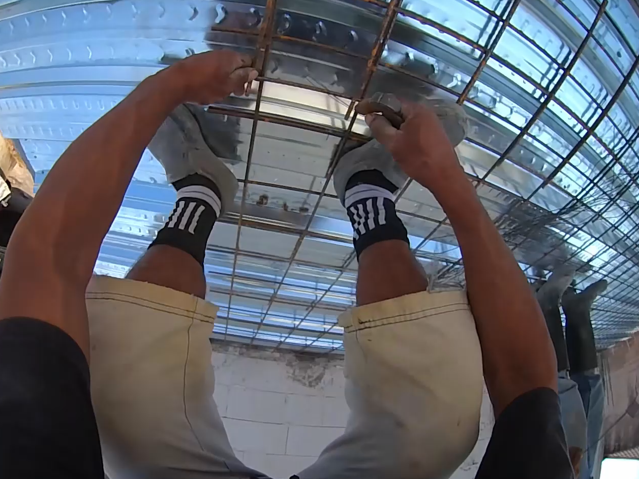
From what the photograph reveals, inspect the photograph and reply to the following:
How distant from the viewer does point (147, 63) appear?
40.1 centimetres

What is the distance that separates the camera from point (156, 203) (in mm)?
657

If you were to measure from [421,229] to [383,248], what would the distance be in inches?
15.60

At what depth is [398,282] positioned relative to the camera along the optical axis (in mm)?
377

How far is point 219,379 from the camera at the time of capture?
1.64m

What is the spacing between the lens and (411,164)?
31.1 cm

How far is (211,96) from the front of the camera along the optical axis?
330mm

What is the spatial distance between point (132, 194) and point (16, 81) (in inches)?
15.94

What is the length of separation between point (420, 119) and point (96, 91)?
51.1cm

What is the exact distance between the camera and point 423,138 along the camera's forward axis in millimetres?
299

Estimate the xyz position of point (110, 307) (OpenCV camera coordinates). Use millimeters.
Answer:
(-192, 64, 237)

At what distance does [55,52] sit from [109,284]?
1.530ft

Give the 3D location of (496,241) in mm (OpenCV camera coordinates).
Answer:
(178, 1, 277)

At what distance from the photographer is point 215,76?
30.4cm

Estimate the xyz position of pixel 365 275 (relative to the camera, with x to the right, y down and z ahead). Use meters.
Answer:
(0.061, 0.047, 0.408)

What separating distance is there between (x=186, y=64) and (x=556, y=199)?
106.4cm

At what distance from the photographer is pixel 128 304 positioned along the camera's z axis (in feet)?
0.83
